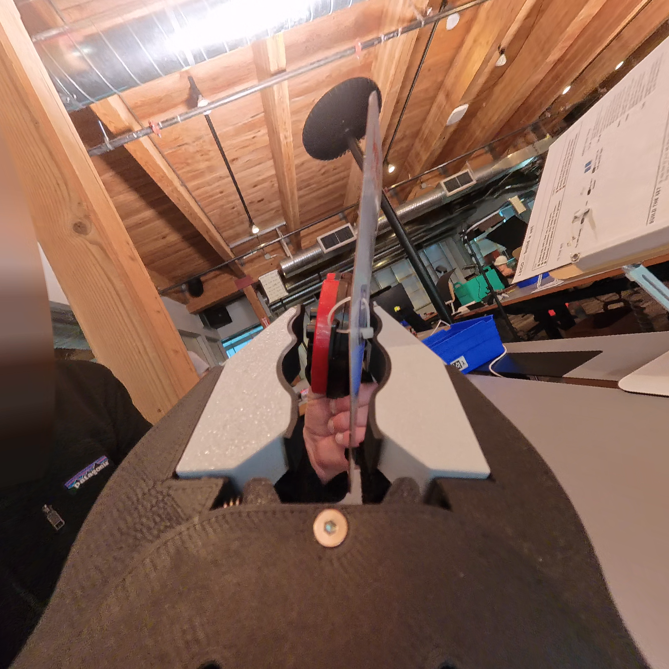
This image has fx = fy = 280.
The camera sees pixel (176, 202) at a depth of 292 centimetres.
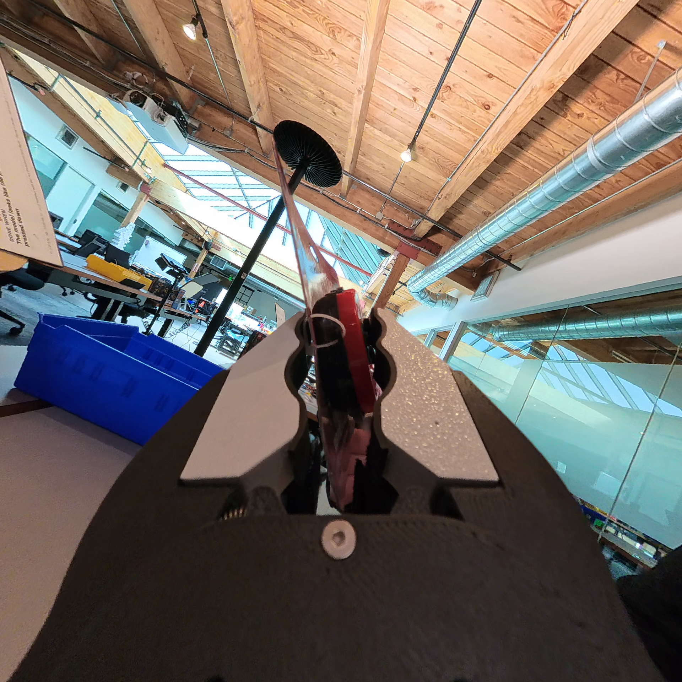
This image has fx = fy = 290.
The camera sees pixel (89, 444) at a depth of 34 centimetres.
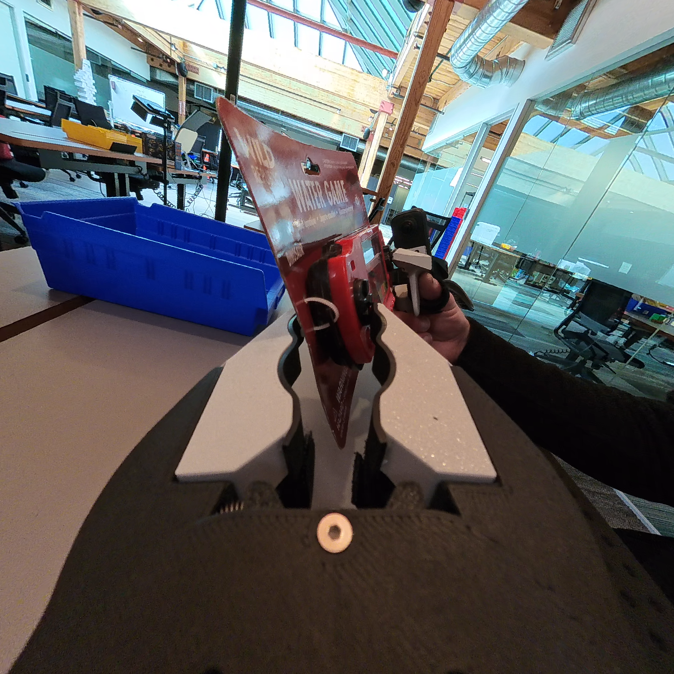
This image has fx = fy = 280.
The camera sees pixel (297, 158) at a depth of 13 centimetres.
